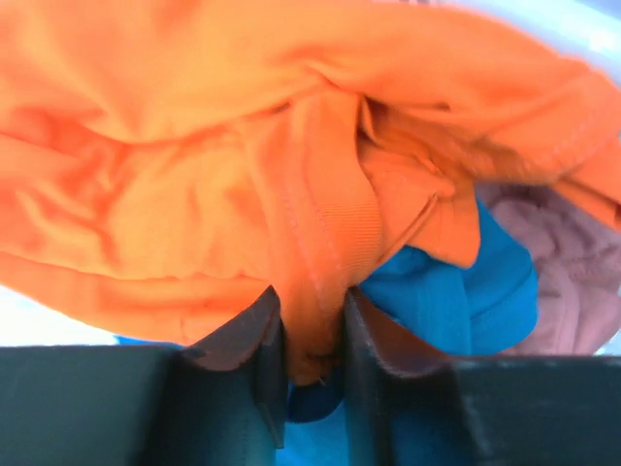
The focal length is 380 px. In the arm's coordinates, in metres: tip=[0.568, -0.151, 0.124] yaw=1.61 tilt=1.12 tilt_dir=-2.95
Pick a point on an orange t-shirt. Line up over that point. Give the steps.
Orange t-shirt: at (204, 152)
Where the gripper would land: (314, 284)
Offset right in the picture ~ -0.058 m
Offset up in the picture ~ 0.066 m
Picture right, in the arm's axes = (cos(yaw), sin(yaw)) = (cos(1.61), sin(1.61)) = (-0.039, 0.999)
Picture up, in the arm's axes = (-sin(yaw), cos(yaw)) = (-0.999, -0.039)
Move = offset right * picture right + offset up * picture up = -0.058 * (-0.039, 0.999) + 0.066 * (-0.999, -0.039) = (-0.064, -0.061) m
Goal = tip + move = (0.568, -0.151) + (-0.064, -0.061) = (0.504, -0.212) m
Length of the move = sqrt((-0.064)**2 + (-0.061)**2) = 0.088 m
Already lined up (within 0.02 m)? 0.088 >= 0.02, so no
